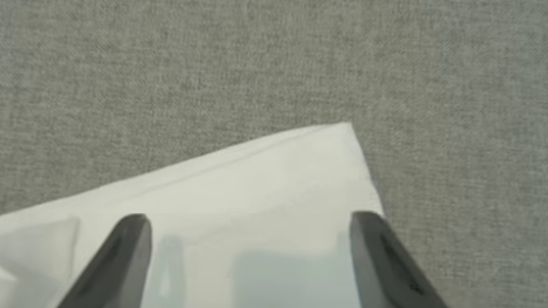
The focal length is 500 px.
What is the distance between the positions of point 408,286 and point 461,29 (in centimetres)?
11.1

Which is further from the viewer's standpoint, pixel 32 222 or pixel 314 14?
pixel 314 14

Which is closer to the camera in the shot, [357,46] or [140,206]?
[140,206]

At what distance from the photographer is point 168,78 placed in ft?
0.504

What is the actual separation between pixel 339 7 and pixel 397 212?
6.8cm

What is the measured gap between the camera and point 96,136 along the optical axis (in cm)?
14.6

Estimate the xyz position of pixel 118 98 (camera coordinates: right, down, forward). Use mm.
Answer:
(-47, -17, 150)

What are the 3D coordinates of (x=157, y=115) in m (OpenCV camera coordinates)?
(-0.035, -0.011, 0.150)

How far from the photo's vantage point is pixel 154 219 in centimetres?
14.0

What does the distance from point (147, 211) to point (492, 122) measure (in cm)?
10.9

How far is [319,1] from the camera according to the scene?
0.168 m

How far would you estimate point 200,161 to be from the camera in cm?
14.6

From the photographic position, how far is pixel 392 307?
0.275 ft

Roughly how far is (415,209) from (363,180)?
0.058 feet

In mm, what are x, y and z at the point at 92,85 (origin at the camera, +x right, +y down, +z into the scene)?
(-55, -21, 150)

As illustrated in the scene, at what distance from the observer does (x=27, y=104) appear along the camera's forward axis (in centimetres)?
14.6

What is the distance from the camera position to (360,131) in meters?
0.156

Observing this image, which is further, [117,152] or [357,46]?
[357,46]

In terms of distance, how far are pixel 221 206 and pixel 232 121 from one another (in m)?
0.026

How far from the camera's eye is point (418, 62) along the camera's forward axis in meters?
0.166

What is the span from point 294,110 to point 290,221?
0.034 metres
